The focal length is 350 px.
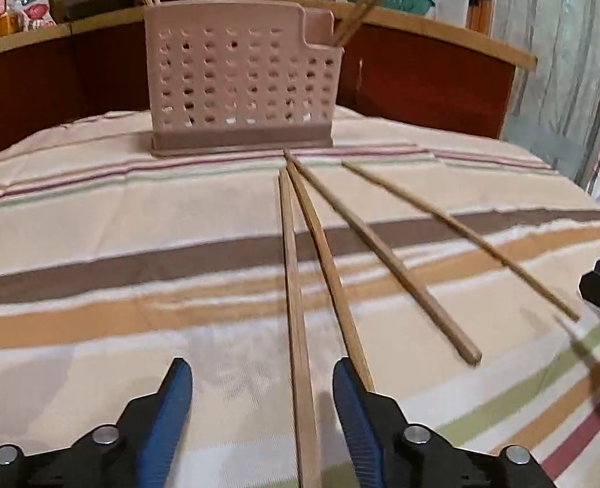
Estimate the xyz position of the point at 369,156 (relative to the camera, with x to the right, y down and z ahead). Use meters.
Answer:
(0.072, -0.089, 0.348)

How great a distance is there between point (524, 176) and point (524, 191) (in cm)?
7.3

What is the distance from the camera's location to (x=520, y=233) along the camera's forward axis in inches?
10.31

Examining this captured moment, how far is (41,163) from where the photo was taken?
292 millimetres

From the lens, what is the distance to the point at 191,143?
0.309 metres

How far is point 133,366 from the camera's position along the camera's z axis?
0.129m

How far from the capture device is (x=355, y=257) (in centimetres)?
20.6

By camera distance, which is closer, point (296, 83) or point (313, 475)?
point (313, 475)

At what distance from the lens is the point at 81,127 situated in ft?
1.433

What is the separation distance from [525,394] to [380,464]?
4.66 inches

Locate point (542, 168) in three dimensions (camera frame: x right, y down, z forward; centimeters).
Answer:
(40.1, -13.3, 47.2)

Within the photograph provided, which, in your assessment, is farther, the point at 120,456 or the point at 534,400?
the point at 534,400

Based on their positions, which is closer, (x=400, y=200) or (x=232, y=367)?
(x=232, y=367)

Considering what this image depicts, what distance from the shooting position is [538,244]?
0.830 ft

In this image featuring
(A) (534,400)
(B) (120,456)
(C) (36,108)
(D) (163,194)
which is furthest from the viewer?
(C) (36,108)

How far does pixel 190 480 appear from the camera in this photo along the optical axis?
3.74 inches

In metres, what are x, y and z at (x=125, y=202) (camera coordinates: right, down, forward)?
(-0.126, -0.033, 0.234)

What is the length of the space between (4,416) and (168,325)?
8.9 cm

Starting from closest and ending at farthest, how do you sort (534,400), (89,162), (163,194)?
(534,400) → (163,194) → (89,162)

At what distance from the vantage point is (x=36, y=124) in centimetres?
66.5

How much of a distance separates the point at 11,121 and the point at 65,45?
27.2cm

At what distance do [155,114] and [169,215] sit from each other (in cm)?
12.6

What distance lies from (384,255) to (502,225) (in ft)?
0.458
